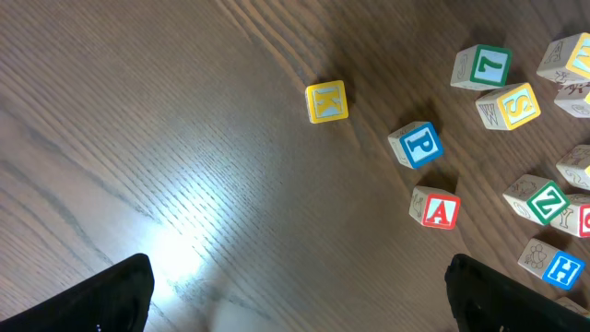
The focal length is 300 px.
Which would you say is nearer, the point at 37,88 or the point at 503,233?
the point at 37,88

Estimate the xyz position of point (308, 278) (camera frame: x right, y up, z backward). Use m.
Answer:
(0.011, -0.110, -0.296)

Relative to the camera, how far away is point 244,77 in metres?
0.264

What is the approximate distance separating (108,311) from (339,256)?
0.241 m

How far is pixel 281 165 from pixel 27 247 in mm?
259

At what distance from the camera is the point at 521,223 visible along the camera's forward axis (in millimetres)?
291

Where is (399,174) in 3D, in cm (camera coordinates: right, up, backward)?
(9.6, -0.7, -28.1)

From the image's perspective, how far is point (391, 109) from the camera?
27.1cm

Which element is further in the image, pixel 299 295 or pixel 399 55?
pixel 299 295

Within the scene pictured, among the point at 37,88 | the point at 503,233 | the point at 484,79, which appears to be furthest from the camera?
the point at 503,233

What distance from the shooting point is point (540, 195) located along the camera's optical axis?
256mm

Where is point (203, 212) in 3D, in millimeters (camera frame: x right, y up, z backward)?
(-89, -43, -283)

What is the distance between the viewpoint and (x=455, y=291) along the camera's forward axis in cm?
9.1

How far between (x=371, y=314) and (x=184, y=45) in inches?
12.28

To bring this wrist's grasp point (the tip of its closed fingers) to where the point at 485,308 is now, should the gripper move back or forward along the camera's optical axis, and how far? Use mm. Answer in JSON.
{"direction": "back", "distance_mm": 17}

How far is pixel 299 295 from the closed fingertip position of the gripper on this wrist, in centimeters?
22.5

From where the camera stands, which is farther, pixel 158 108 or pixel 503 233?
pixel 503 233

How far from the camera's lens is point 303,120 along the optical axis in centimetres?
27.1

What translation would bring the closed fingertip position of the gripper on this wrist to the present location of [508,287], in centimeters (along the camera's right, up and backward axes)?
(5.1, 0.5, 2.5)

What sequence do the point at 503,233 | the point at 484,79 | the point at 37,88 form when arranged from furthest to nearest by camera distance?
the point at 503,233 → the point at 37,88 → the point at 484,79

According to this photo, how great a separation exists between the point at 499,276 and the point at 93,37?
0.323 meters

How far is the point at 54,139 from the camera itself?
0.270 meters

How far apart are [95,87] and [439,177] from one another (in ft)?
1.063

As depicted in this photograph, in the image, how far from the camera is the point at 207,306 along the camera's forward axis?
0.983ft

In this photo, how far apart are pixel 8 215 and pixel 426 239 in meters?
0.400

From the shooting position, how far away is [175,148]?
0.896ft

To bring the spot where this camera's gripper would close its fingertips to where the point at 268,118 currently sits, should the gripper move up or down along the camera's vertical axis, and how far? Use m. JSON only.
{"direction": "up", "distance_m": 0.077}
